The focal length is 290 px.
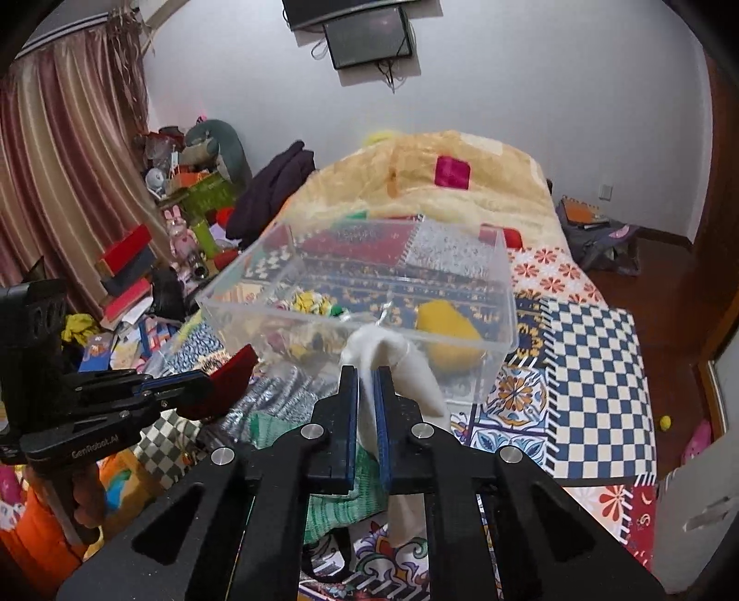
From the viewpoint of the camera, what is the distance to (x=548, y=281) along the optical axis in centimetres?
36.3

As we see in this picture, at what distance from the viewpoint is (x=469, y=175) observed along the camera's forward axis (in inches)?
23.58

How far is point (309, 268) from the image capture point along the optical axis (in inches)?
14.63

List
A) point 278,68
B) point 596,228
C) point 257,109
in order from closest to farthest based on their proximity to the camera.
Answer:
point 596,228, point 278,68, point 257,109

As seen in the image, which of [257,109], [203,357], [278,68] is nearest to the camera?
[203,357]

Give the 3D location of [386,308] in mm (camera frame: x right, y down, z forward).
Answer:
(26, 1, 297)

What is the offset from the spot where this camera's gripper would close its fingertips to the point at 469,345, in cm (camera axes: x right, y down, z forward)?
(6.2, -1.4, 2.8)

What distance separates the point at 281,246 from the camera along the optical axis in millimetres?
330

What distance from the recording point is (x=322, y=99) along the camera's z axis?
4.042 feet

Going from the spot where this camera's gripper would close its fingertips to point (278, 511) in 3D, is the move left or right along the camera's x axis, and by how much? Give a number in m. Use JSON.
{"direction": "left", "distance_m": 0.019}

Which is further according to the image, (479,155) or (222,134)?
(222,134)

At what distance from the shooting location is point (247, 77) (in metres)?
1.179

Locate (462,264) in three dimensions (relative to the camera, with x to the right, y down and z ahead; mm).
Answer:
(109, -46, 293)

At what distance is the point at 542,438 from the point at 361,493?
14.4 centimetres

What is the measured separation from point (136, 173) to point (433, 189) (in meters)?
1.919

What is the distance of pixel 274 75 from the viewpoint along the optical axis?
115.5cm

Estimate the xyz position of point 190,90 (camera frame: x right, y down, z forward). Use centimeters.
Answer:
(-116.9, -147.7, 125.8)

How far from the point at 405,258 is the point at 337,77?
1399 mm

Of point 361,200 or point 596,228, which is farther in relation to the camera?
point 596,228

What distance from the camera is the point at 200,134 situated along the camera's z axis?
1.385 metres

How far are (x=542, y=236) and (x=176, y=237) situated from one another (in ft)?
4.118

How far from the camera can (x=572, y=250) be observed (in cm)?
103.5

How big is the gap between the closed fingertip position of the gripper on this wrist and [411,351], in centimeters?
2.8

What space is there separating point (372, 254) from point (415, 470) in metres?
0.283

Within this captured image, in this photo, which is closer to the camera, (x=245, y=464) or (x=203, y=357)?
(x=245, y=464)

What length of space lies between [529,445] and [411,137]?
753 mm

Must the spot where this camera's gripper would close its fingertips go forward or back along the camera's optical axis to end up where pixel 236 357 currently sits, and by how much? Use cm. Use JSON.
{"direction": "forward", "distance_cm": 5.6}
